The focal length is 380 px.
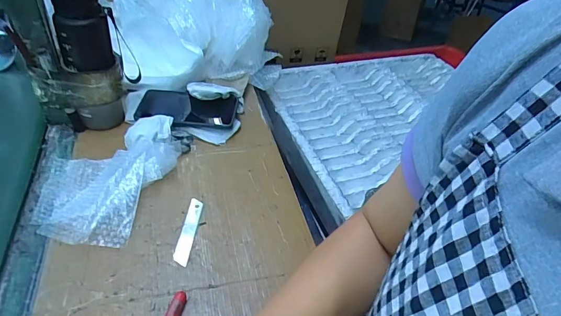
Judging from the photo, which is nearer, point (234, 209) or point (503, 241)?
point (503, 241)

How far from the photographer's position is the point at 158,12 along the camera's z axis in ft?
2.290

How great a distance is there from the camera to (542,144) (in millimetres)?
188

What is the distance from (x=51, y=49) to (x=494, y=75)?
558 mm

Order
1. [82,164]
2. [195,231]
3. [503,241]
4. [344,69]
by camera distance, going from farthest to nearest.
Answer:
1. [344,69]
2. [82,164]
3. [195,231]
4. [503,241]

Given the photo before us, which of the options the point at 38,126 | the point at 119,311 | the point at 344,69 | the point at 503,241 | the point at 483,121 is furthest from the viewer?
the point at 344,69

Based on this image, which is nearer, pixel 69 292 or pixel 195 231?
pixel 69 292

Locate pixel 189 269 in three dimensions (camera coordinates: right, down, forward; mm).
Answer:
(-106, 129, 445)

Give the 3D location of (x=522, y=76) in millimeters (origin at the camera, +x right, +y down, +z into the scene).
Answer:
(131, -44, 208)

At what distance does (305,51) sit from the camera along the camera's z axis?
1037 millimetres

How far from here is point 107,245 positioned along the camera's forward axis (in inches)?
17.79

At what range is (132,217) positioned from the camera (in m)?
0.481

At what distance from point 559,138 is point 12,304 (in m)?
0.483

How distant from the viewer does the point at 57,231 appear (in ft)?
1.508

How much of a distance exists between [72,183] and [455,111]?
48.5 cm

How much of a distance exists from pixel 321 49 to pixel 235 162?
585 mm

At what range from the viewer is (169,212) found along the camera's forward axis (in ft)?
1.656

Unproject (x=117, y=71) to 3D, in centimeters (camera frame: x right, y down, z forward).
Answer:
(-25.1, -13.2, 59.1)

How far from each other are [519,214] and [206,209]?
0.396m

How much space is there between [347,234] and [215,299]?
160mm

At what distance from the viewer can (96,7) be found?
53.4cm

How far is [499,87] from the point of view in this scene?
0.218 m

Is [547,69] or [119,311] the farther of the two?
[119,311]
